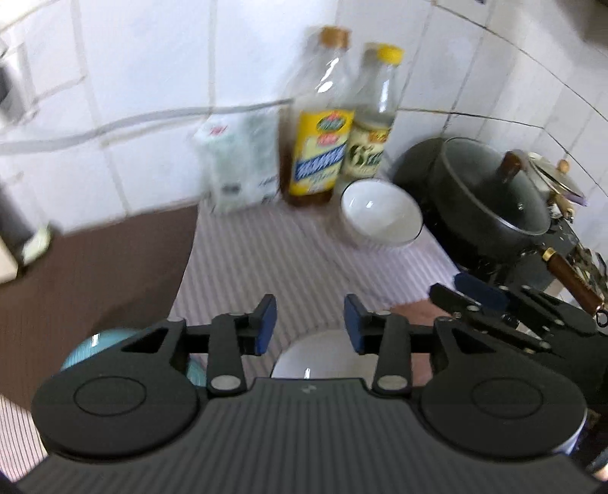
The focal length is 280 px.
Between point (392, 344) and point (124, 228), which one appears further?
point (124, 228)

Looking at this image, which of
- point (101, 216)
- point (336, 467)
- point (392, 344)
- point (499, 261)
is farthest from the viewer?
point (499, 261)

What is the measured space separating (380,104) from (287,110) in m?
0.129

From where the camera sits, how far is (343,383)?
61 mm

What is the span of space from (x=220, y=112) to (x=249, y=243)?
0.178m

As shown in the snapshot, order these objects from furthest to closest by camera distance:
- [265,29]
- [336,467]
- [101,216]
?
[101,216], [265,29], [336,467]

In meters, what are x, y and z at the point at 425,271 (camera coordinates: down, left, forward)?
(0.051, -0.172, 0.389)

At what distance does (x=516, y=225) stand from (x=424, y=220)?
179 mm

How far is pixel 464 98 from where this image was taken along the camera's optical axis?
1.555ft

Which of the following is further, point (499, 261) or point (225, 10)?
point (499, 261)

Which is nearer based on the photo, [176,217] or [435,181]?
[176,217]

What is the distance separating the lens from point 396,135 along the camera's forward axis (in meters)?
0.492

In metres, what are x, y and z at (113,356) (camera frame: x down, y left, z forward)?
(0.033, 0.054, 0.061)

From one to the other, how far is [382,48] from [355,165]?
0.183 m

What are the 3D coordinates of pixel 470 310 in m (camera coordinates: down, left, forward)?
(0.051, -0.112, 0.169)

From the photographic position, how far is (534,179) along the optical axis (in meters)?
0.572

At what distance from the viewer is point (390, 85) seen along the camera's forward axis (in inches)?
13.46

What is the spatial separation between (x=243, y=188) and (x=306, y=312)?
18.1cm

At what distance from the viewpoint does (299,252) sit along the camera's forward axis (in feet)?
1.248

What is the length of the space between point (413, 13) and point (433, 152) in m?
0.317

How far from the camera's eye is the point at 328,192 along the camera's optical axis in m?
0.432

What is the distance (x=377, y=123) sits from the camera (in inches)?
14.45

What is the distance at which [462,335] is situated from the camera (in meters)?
0.080
